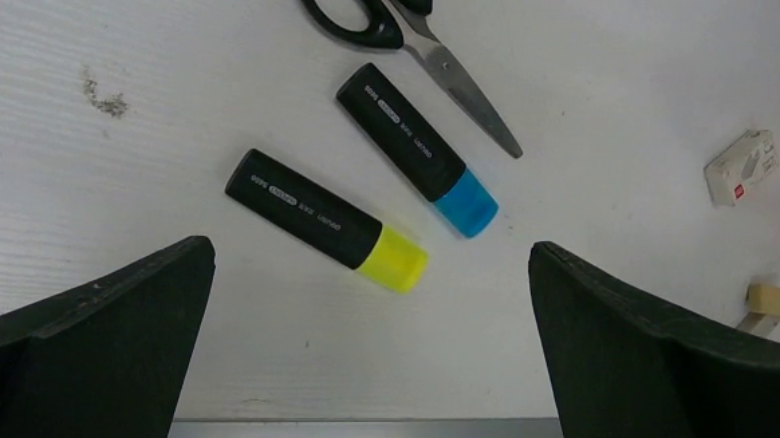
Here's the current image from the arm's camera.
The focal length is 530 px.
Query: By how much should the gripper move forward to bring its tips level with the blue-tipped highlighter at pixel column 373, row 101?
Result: 4 inches
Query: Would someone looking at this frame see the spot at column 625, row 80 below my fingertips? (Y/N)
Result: N
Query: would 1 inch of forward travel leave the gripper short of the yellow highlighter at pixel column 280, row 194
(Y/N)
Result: Y
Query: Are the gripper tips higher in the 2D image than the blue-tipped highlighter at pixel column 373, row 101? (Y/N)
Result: N
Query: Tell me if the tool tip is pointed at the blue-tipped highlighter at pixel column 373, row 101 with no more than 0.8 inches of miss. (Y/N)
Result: N
